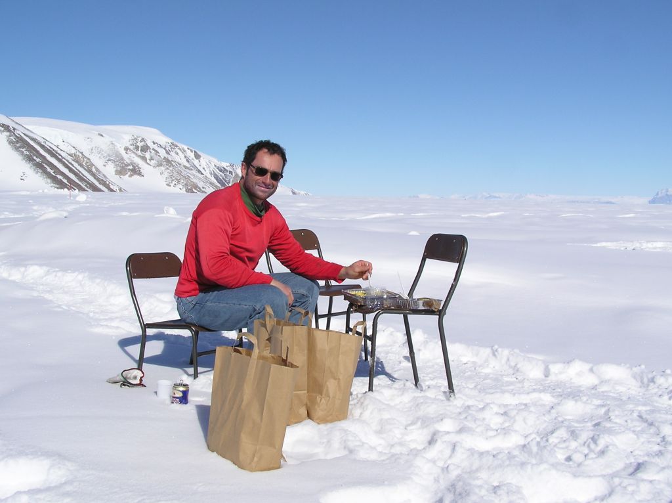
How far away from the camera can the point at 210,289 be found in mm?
3314

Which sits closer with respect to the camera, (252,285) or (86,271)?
(252,285)

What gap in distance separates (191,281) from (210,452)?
3.82 ft

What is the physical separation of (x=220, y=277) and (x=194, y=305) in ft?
1.01

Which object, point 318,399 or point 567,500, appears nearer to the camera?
point 567,500

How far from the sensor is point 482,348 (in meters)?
4.40

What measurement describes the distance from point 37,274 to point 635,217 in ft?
68.2

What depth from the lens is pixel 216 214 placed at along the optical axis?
3.09 meters

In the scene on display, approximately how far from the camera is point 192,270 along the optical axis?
327cm

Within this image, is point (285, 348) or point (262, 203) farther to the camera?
point (262, 203)

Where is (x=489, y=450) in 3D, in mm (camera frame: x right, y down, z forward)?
(697, 906, 2625)

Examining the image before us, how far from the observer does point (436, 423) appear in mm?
2881

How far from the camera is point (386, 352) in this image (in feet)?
14.9

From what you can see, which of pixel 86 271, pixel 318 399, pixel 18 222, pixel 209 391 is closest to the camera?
pixel 318 399

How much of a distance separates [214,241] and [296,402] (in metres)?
0.96

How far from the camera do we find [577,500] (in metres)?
2.24

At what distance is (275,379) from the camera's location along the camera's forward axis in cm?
211

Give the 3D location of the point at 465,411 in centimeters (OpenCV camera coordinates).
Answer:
(69, 85, 308)

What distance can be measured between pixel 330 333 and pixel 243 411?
651 millimetres

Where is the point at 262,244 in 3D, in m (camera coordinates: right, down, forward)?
(-0.44, -0.04, 3.46)

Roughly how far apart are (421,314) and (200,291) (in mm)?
1272

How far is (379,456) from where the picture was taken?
2.49 meters

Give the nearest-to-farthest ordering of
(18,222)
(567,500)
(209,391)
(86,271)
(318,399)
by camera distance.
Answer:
(567,500) → (318,399) → (209,391) → (86,271) → (18,222)
